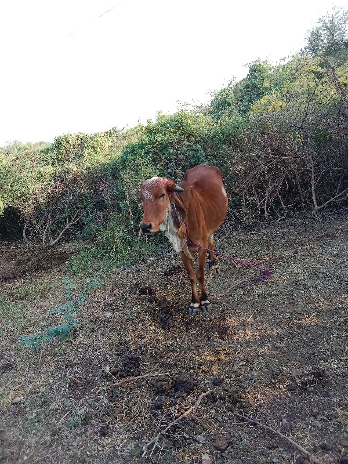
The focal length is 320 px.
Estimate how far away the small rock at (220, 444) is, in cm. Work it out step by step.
Edge pixels: (222, 435), (222, 451)
Real size: about 12.1 cm
Size in pixels = 451 - 435 = 16 px
Depth = focal length * real size / size in pixels = 320 * 12.1 / 16 = 242.0 cm
